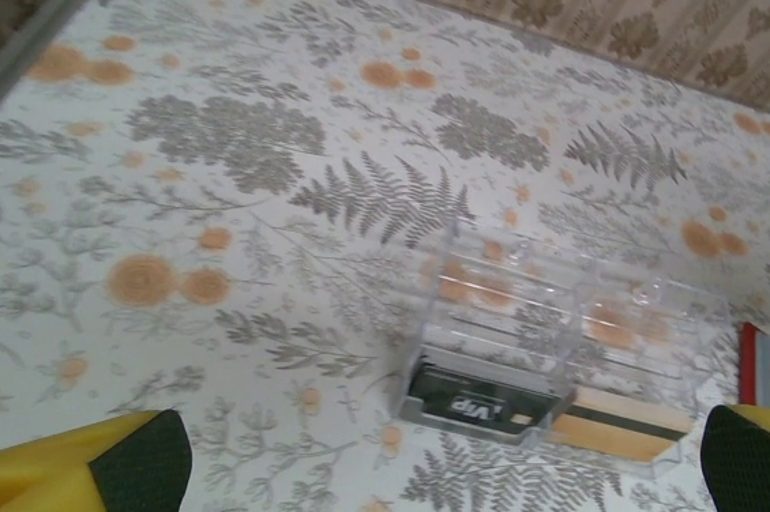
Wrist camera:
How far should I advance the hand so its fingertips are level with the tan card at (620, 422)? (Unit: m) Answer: around 0.192 metres
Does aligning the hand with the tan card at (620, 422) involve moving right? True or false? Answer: true
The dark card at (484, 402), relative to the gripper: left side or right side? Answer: right
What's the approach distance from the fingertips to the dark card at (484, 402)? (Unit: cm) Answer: around 18.9 centimetres
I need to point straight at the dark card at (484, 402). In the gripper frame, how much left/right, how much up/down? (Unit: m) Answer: right 0.030 metres; down 0.169 metres
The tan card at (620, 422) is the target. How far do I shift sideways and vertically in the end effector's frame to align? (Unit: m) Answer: right 0.121 metres; down 0.190 metres
